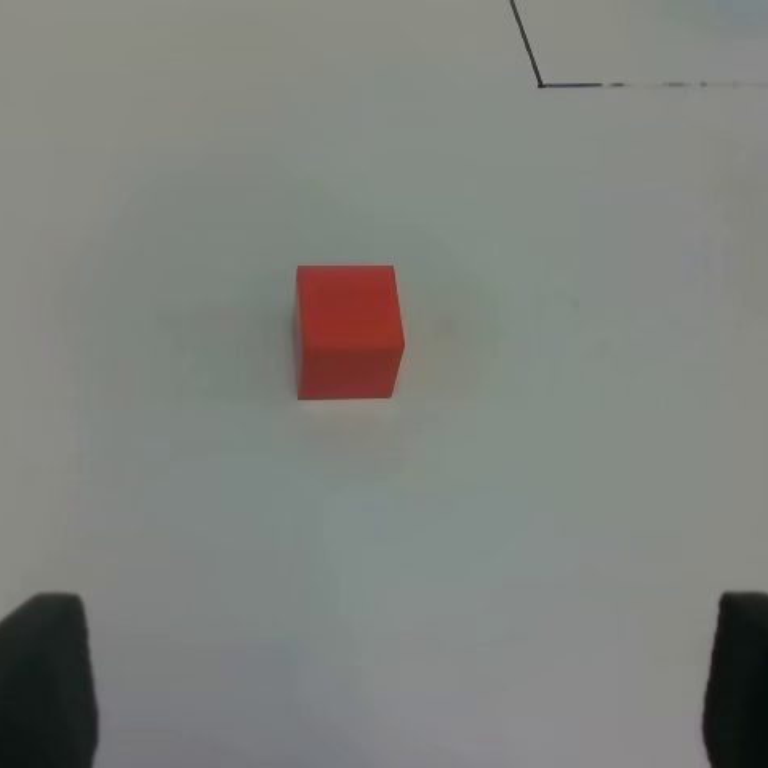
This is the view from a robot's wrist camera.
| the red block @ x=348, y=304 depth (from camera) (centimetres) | 37.8 |
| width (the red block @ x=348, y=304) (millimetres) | 40 |
